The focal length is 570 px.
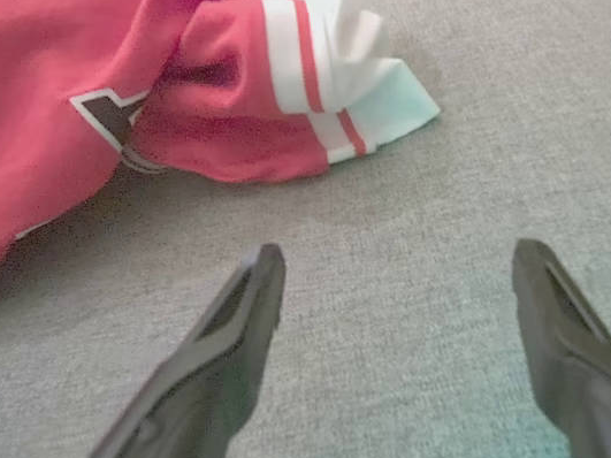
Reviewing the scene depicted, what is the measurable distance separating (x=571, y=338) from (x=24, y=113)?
156 mm

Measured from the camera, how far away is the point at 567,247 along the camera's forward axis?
0.454 feet

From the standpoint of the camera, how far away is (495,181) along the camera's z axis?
16.2cm

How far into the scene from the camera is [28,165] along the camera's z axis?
16.8 centimetres

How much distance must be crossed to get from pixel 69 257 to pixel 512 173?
0.468ft

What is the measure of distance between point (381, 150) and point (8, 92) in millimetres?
110

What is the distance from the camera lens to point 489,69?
203 mm

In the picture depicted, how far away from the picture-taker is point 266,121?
17.9cm

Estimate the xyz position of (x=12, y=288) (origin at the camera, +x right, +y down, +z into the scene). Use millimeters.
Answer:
(-91, 19, 194)

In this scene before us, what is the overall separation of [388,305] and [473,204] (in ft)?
0.133

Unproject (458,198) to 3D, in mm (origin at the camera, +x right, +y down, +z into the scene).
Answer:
(45, -9, 161)

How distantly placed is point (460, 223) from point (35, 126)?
122mm

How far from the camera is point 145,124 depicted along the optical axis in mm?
179

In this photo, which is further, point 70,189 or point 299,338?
point 70,189

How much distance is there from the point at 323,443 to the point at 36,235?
0.134 m

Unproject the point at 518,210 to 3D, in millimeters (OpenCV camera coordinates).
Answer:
(59, -5, 152)

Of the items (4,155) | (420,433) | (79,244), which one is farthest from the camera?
(79,244)

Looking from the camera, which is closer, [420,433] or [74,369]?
[420,433]

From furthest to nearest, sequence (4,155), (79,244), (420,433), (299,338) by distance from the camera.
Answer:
1. (79,244)
2. (4,155)
3. (299,338)
4. (420,433)

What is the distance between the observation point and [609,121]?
0.540 feet

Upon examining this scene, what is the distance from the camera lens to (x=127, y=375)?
15.6cm

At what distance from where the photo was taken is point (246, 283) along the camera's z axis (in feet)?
0.329

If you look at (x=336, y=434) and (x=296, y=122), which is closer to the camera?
(x=336, y=434)
